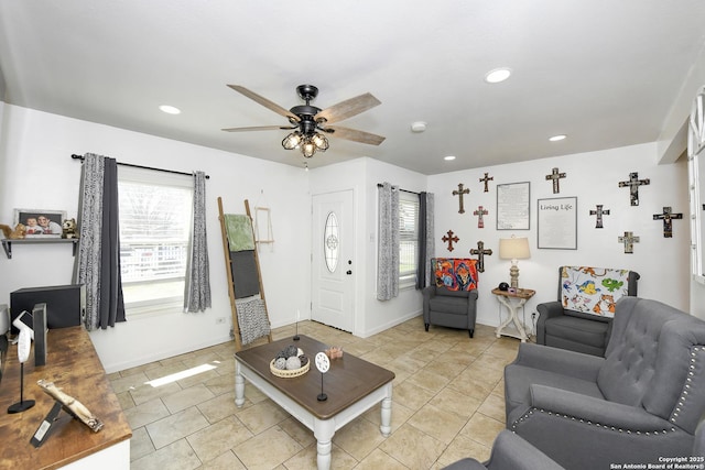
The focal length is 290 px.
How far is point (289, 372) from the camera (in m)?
2.031
